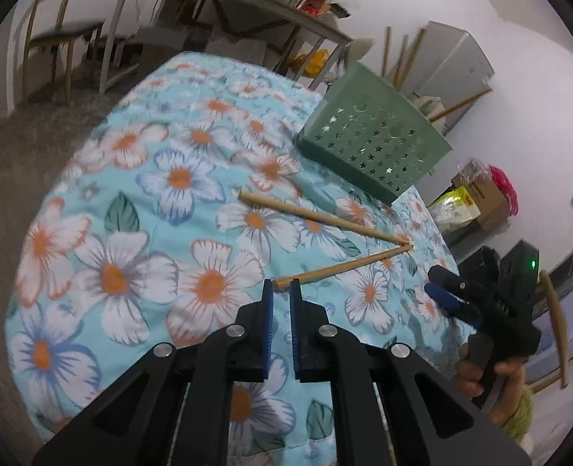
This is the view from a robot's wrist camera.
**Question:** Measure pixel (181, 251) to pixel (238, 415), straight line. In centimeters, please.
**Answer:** ~10.1 cm

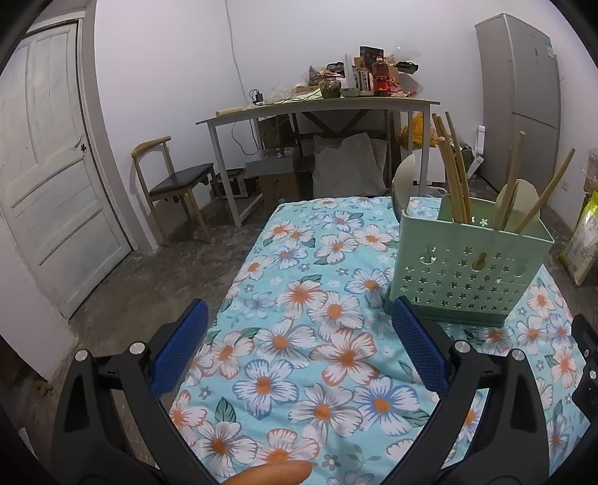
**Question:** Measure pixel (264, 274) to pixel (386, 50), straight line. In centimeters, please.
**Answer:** ~221.4 cm

